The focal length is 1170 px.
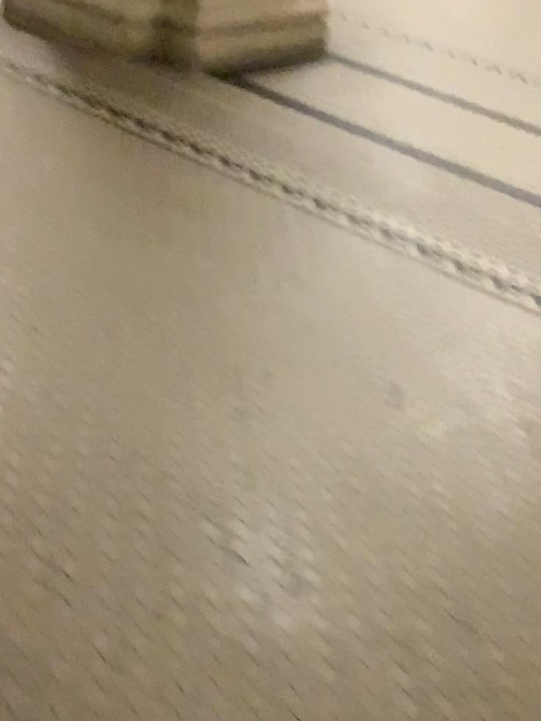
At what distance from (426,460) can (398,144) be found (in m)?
2.07

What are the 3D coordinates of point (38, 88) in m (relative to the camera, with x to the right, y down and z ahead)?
(-0.77, -0.90, 3.94)

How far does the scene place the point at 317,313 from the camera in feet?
8.96

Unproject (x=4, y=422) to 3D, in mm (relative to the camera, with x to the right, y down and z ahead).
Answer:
(-486, 115, 2157)

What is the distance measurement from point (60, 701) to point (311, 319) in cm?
131

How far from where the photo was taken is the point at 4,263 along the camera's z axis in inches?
107

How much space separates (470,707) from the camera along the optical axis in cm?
168

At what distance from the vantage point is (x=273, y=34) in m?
4.75

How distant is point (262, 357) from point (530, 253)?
3.79ft

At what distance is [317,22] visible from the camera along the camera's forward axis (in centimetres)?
498

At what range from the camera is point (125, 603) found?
177cm

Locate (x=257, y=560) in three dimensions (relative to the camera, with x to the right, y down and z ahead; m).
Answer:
(-0.02, 0.33, 1.90)

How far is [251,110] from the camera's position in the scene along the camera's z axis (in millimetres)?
4171

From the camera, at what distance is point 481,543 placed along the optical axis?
2.03 m

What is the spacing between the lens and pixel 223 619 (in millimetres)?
1769
